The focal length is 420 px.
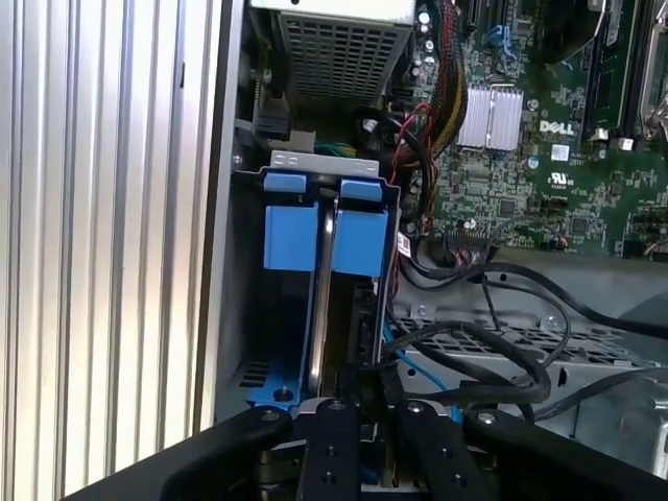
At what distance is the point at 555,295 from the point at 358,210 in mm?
236

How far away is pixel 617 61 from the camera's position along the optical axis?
0.940ft

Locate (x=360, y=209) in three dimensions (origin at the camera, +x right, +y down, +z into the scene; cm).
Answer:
(1.2, -2.0, 17.5)

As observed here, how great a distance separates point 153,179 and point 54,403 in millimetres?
196

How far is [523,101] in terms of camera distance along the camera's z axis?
0.306 m

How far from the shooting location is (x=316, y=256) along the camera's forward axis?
0.586 feet

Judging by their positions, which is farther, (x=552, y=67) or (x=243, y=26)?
(x=552, y=67)

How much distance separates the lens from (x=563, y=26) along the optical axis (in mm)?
259

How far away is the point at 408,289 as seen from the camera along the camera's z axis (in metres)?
0.323

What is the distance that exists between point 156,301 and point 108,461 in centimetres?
13.8

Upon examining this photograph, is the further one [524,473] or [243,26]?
[243,26]

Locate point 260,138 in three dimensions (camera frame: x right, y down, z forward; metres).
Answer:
(-0.032, -0.051, 0.180)

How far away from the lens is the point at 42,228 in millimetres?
316

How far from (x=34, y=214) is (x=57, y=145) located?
56mm

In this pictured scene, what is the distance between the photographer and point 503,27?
294 mm

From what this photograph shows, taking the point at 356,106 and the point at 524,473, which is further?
the point at 356,106

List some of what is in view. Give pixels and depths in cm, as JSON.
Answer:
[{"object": "disk", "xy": [323, 293], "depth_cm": 18.3}]

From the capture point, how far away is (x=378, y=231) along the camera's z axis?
173 mm
